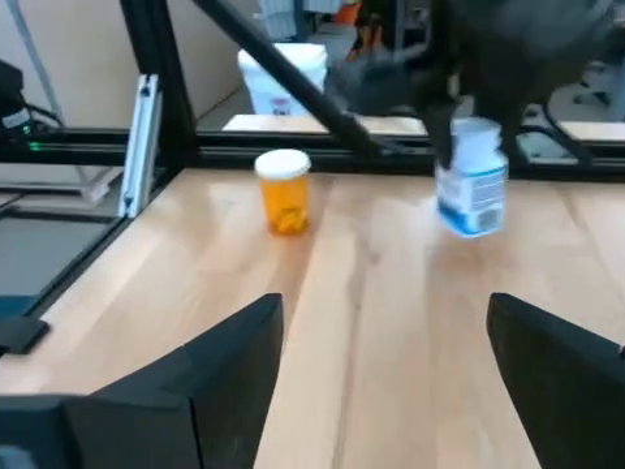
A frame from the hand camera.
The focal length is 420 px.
farther item, the surface at [524, 341] vs the surface at [413, 164] = surface at [413, 164]
farther from viewpoint the surface at [241, 411] vs the surface at [11, 28] = surface at [11, 28]
far object the surface at [315, 74] vs the surface at [406, 81] = surface at [315, 74]
